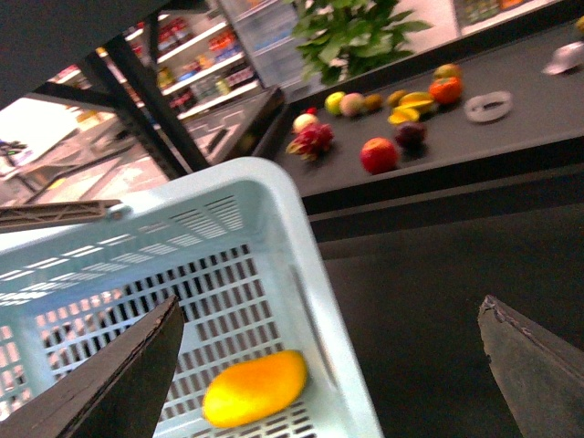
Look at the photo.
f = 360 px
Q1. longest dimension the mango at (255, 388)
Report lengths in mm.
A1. 121 mm

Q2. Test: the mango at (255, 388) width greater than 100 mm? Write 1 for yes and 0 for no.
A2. 0

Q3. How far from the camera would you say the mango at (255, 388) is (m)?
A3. 0.387 m

